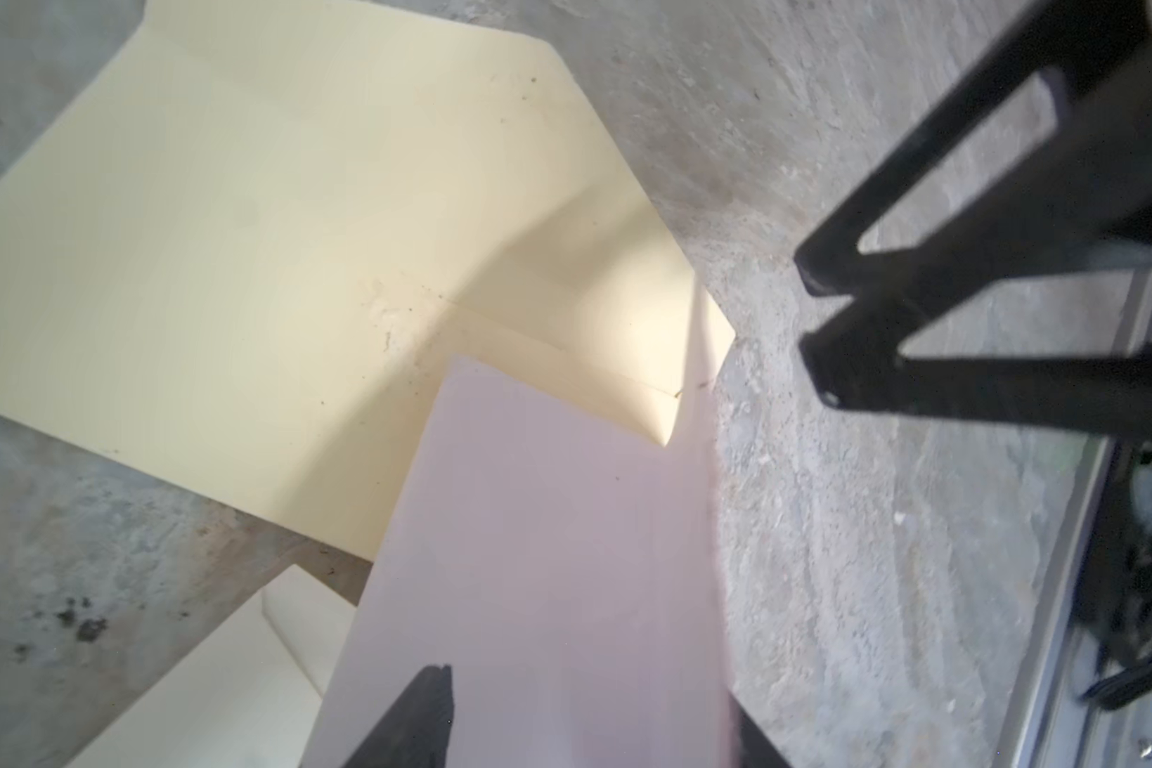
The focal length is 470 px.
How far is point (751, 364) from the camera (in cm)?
20.6
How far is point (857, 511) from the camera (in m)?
0.216
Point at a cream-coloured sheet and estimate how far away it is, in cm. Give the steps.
Pixel: (333, 191)
Edges: (232, 505), (422, 16)
Apparent size = √((422 - 232)² + (505 - 16)²) = 525 px
Real size ≈ 17.0 cm
Depth = focal length × real size / apparent size = 470 × 17.0 / 525 = 15.2 cm
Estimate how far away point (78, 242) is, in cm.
13.2
